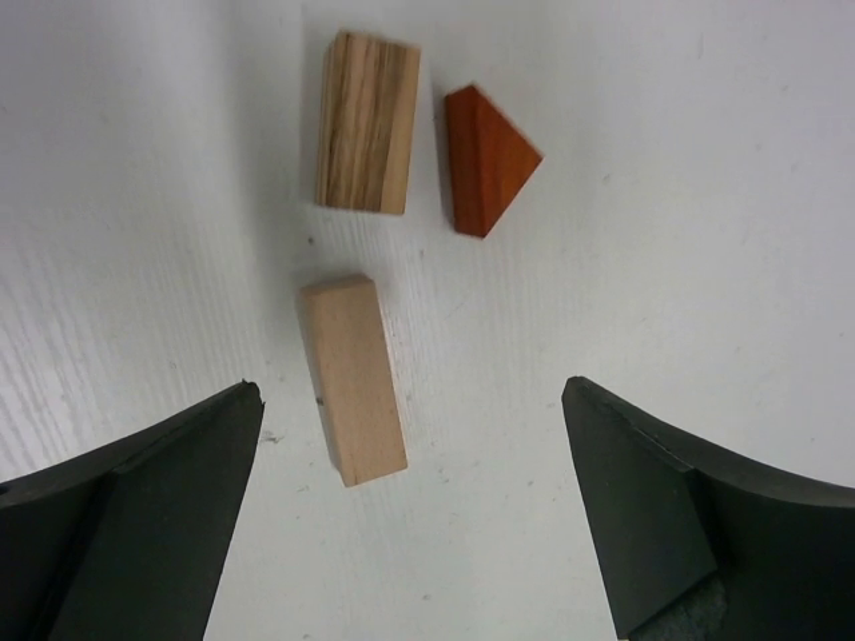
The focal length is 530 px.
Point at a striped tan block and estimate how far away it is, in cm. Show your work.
Pixel: (369, 123)
Edge pixels: (357, 210), (374, 34)
Size in the image = sqrt((374 - 357)^2 + (210 - 34)^2) = 177 px
True size ≈ 6.0 cm
Distance = focal length * true size / size in the image = 530 * 6.0 / 177 = 18.0 cm
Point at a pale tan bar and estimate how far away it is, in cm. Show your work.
Pixel: (354, 378)
Edge pixels: (331, 280), (376, 478)
Size in the image = sqrt((376 - 331)^2 + (478 - 280)^2) = 203 px
True size ≈ 9.0 cm
Distance = focal length * true size / size in the image = 530 * 9.0 / 203 = 23.5 cm
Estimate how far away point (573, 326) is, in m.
0.272
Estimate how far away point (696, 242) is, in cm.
28.8
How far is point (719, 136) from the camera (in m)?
0.277
